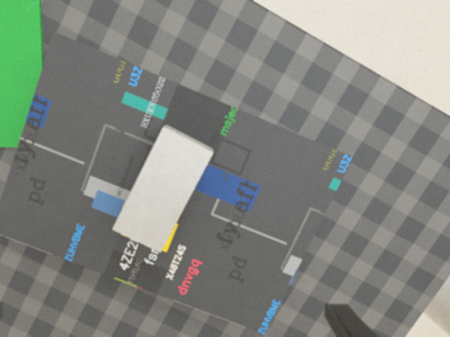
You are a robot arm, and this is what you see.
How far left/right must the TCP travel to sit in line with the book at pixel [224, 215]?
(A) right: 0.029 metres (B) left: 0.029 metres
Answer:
A
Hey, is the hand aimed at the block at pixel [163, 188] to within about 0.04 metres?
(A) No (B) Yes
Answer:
B
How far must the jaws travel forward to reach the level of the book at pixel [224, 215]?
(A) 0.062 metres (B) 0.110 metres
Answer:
B
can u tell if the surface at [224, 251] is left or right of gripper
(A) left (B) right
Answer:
B
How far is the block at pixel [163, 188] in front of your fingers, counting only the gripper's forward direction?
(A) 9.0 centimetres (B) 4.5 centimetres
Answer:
A
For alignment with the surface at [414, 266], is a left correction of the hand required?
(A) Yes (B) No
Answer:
B
